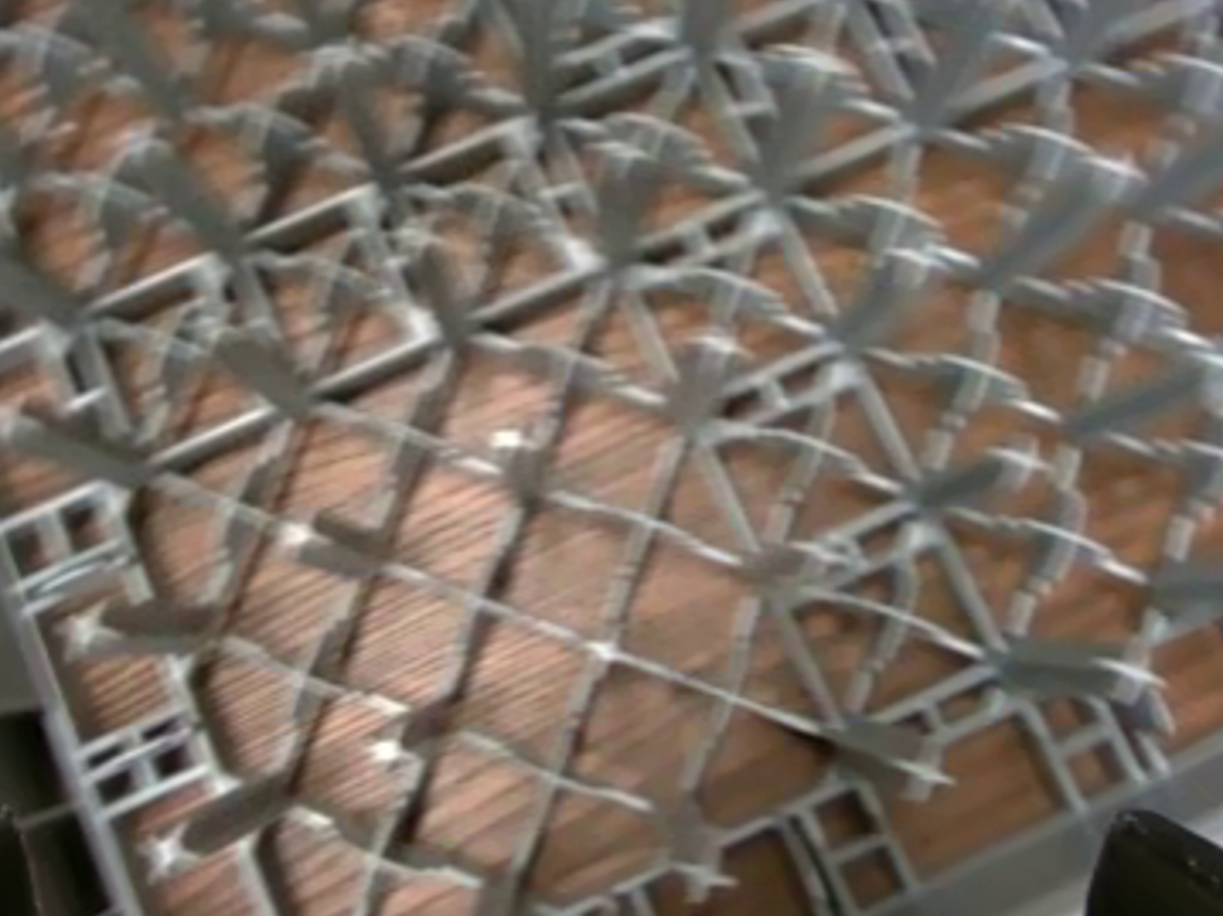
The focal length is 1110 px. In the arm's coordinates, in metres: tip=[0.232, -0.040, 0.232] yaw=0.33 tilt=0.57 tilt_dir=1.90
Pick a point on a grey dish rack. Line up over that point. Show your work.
Grey dish rack: pixel (608, 114)
Going straight down, the gripper lands at: (559, 689)
Gap right in the image: about 0.015 m
Gap up in the image: about 0.181 m
Image right, in the arm's axes = (cos(yaw), sin(yaw)) = (cos(0.33), sin(0.33)) = (0.946, 0.324)
Image up, in the arm's axes = (-sin(yaw), cos(yaw)) = (-0.324, 0.946)
Move = gap right * image right + gap up * image up = 0.015 * (0.946, 0.324) + 0.181 * (-0.324, 0.946) = (-0.044, 0.176) m
New position = tip + move = (0.232, -0.040) + (-0.044, 0.176) = (0.188, 0.136) m
Length of the move = sqrt((-0.044)^2 + 0.176^2) = 0.181 m
Lined up already (within 0.02 m)? 0.181 >= 0.02, so no
